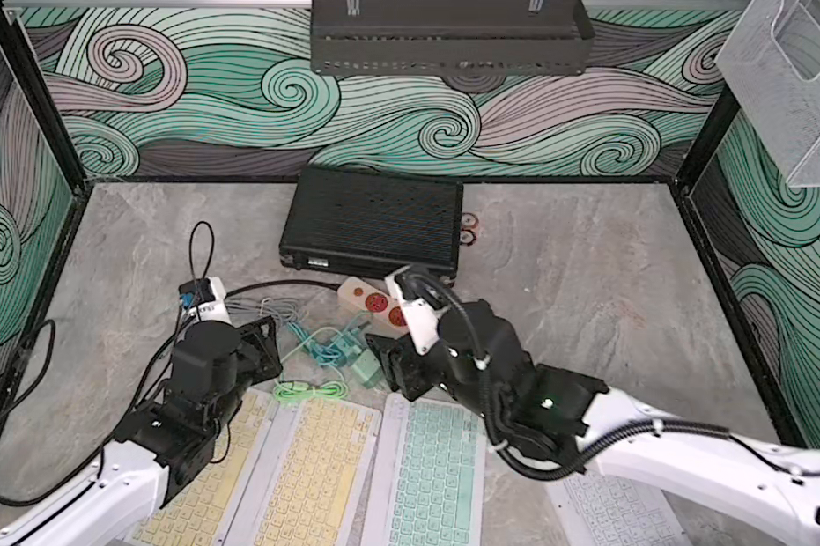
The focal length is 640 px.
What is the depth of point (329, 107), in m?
1.163
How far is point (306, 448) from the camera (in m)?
0.892
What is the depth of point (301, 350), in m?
0.972
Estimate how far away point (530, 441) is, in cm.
56.7
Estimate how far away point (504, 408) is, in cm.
59.2
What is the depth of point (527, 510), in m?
0.852
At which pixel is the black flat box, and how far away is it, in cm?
(412, 217), 113.2 cm
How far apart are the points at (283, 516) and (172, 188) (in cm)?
65.2
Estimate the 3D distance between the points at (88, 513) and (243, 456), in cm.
39.4
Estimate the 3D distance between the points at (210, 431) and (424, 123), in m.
0.733
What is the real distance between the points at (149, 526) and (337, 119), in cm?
72.6
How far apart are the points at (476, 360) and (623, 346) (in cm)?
54.3
